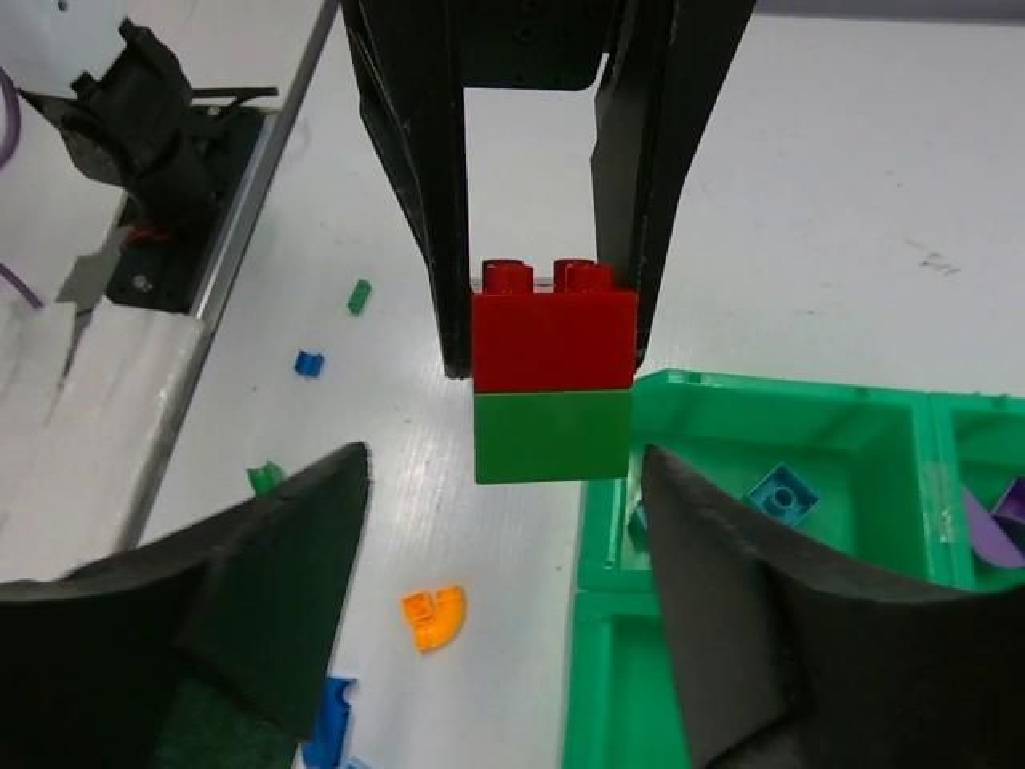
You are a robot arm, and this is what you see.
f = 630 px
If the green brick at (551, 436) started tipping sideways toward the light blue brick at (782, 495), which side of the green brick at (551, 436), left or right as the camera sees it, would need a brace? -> right
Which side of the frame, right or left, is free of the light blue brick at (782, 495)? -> left
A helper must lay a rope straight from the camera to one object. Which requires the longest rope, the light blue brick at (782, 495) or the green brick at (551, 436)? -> the light blue brick
